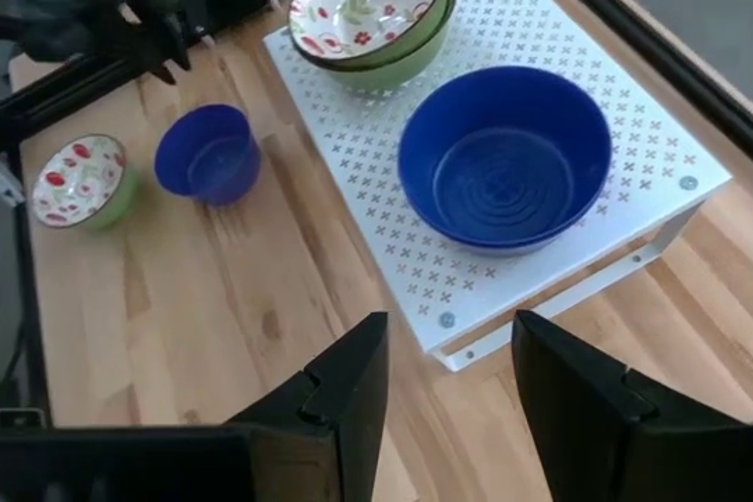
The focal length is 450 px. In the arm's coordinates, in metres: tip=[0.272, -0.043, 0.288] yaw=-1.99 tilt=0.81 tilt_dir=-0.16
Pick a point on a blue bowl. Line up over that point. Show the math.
Blue bowl: at (505, 148)
Where the gripper would land: (519, 418)
Error right in the image ~ 0.012 m, after correcting for the viewing angle (in raw pixels, the point is left of the landing spot)
Error up in the image ~ 0.157 m
Image right, in the arm's axes = (cos(yaw), sin(yaw)) = (cos(-1.99), sin(-1.99)) = (-0.407, -0.913)
Image up, in the arm's axes = (-sin(yaw), cos(yaw)) = (0.913, -0.407)
Move = error right * image right + error up * image up = 0.012 * (-0.407, -0.913) + 0.157 * (0.913, -0.407) = (0.138, -0.075) m
New position = tip + move = (0.272, -0.043) + (0.138, -0.075) = (0.410, -0.118) m
Length of the move = sqrt(0.138**2 + (-0.075)**2) = 0.157 m
Lined up already (within 0.02 m)? 0.157 >= 0.02, so no
